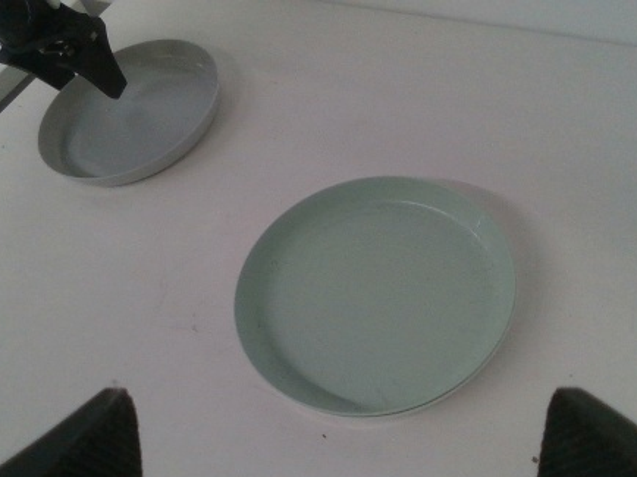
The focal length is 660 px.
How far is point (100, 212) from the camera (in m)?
0.582
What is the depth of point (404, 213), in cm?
48.7
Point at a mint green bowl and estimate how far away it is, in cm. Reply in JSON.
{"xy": [375, 301], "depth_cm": 44.7}
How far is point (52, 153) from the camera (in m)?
0.623
